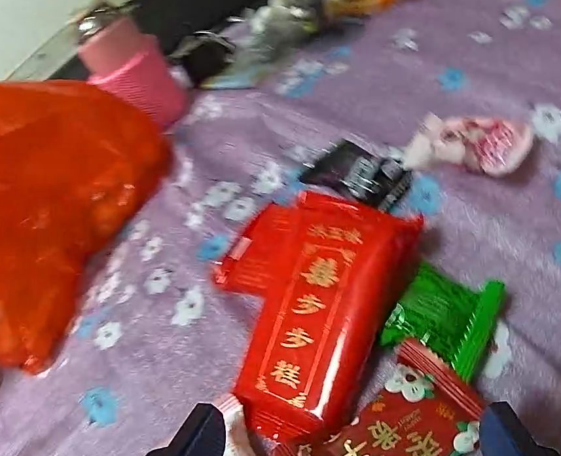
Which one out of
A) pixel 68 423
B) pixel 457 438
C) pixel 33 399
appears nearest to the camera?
pixel 457 438

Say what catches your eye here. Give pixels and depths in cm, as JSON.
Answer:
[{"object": "red flowered snack pack", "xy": [385, 454], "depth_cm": 11.4}]

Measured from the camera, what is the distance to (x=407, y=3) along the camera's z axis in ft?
1.40

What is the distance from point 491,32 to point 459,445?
352 mm

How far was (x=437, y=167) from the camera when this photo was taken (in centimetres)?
21.7

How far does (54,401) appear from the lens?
9.35 inches

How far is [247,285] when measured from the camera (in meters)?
0.21

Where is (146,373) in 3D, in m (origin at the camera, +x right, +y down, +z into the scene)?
(-0.080, 0.080, 0.216)

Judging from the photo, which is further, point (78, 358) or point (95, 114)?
point (95, 114)

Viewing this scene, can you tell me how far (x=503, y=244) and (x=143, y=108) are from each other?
395 millimetres

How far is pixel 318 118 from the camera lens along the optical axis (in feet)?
0.98

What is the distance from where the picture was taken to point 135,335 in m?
0.24

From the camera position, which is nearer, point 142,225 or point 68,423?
point 68,423

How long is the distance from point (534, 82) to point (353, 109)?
0.455 ft

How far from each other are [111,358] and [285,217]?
0.14m

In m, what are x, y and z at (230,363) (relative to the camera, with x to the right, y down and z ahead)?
(-0.026, 0.067, 0.195)

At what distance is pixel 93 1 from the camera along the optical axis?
350mm

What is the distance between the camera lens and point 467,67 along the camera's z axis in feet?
0.92
